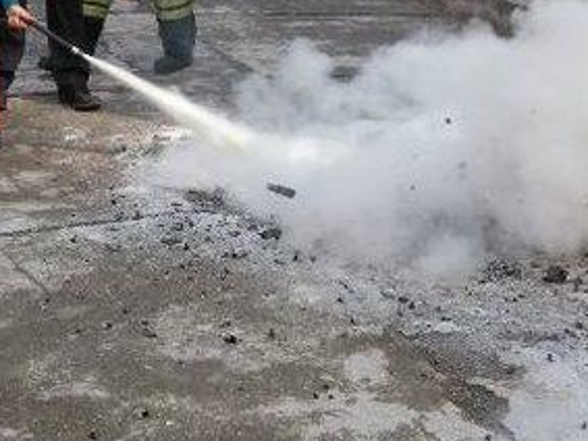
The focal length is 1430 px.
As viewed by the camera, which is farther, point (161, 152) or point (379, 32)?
point (379, 32)

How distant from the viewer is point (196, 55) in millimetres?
8095

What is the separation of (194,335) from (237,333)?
0.40ft

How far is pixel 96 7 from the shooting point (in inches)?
271

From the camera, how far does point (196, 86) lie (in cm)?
724

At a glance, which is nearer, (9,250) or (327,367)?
(327,367)

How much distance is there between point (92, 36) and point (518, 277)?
325 centimetres

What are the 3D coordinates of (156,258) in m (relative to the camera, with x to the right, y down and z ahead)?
(-0.44, 0.12, 4.60)

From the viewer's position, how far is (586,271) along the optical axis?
444 centimetres

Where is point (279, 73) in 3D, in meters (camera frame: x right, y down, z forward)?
(-0.08, -0.78, 7.57)

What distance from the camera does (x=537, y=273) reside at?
4.43m

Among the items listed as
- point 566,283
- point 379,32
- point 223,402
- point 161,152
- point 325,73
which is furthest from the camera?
point 379,32

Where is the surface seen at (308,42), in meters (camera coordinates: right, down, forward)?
(0.09, -1.08, 8.64)

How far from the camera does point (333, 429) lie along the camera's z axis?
11.2 feet

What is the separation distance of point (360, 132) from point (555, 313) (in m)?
1.86

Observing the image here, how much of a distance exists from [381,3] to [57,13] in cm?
400

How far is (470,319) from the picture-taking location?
4.09 metres

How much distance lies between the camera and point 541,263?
4519 mm

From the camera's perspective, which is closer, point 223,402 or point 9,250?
point 223,402

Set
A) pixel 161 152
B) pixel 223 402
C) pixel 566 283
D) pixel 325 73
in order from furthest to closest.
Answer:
pixel 325 73 > pixel 161 152 > pixel 566 283 > pixel 223 402

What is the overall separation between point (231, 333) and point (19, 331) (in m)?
0.60

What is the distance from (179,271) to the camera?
4.48 m

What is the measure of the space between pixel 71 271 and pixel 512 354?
57.3 inches
